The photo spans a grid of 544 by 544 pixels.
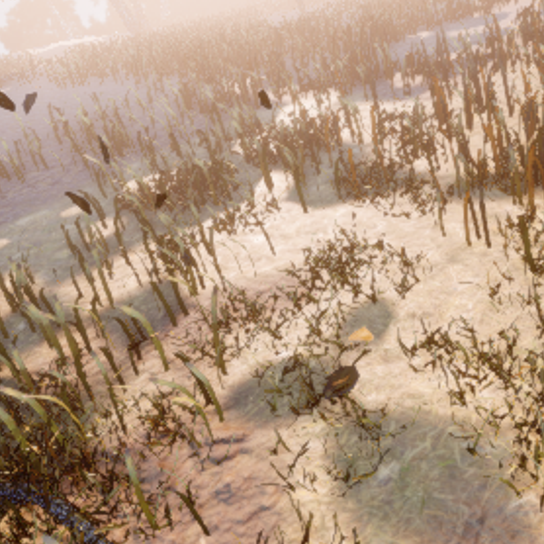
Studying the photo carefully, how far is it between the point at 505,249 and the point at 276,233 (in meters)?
4.08

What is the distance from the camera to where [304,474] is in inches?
223

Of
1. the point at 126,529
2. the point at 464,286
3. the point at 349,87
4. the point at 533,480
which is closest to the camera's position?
the point at 533,480

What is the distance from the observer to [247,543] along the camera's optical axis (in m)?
5.37

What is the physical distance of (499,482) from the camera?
5.03 m

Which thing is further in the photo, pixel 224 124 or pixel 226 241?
pixel 224 124

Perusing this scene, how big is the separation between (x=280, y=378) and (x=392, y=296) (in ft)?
6.11

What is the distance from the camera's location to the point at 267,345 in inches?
295

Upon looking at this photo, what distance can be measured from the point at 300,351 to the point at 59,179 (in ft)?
34.4

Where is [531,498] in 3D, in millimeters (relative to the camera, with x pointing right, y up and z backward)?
(2028, -1735, -4809)

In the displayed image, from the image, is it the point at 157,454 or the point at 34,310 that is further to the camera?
the point at 34,310

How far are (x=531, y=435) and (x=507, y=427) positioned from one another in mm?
222

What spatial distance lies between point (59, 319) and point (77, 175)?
320 inches

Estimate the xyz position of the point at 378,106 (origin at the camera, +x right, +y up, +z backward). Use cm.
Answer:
(255, 392, -1426)

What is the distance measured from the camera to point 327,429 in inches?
224

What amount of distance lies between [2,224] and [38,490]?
922 centimetres

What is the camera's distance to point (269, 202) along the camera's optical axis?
11324 millimetres

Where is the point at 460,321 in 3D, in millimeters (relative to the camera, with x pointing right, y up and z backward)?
(2198, -555, -7066)

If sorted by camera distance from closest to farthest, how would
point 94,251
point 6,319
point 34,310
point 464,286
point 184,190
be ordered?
1. point 464,286
2. point 34,310
3. point 94,251
4. point 6,319
5. point 184,190

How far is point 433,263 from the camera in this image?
8367 millimetres

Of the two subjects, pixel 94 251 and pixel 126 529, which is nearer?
pixel 126 529

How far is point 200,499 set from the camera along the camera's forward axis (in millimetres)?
5958

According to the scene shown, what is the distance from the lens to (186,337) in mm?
8503
